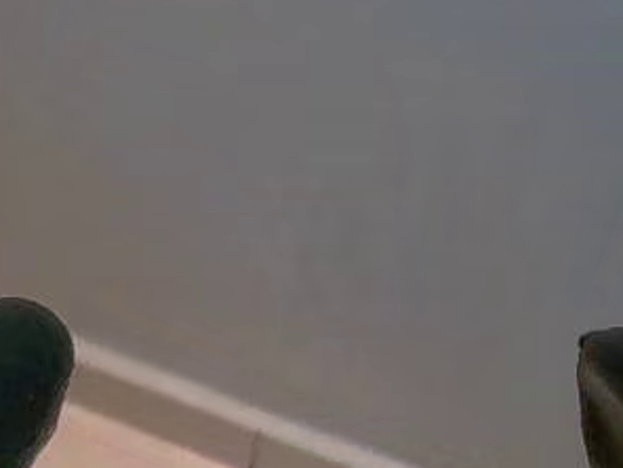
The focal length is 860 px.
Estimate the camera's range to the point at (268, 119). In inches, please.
about 19.3 inches
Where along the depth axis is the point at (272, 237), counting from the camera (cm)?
about 57.1 centimetres
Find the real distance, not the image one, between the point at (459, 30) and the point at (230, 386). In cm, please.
about 46.5 centimetres
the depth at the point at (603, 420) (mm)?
about 98 millimetres
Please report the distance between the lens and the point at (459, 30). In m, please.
about 0.397 metres
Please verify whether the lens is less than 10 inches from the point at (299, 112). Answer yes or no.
no
